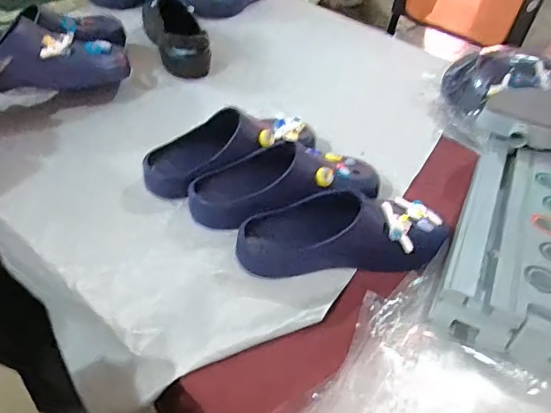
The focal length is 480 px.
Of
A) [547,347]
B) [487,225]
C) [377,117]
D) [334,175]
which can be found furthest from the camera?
[377,117]

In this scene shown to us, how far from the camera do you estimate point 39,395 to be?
816mm

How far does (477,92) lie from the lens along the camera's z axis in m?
0.904

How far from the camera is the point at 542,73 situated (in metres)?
0.888

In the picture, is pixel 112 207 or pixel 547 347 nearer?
pixel 547 347

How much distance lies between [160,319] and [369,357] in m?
0.226

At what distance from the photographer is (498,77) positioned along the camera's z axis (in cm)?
90.0

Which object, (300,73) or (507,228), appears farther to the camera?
(300,73)

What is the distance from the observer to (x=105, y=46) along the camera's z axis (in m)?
0.841

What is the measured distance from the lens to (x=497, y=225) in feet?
1.935

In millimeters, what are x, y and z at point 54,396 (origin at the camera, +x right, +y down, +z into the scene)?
(-378, 325, 823)

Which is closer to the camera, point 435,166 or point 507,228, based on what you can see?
point 507,228

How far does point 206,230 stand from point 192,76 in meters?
0.434

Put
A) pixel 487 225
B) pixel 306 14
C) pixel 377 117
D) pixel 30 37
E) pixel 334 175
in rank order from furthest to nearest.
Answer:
pixel 306 14
pixel 377 117
pixel 30 37
pixel 334 175
pixel 487 225

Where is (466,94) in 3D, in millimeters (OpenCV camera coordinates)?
(366, -215, 920)

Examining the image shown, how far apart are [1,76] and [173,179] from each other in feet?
1.086

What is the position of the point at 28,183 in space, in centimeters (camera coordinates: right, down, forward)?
(-34.9, -3.3, 67.9)

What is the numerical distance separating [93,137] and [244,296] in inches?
15.14

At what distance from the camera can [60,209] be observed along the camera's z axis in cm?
64.7

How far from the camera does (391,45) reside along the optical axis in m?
1.132

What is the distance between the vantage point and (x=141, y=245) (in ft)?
2.018

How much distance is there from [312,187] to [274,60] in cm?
52.5

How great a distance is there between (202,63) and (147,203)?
39.9 cm
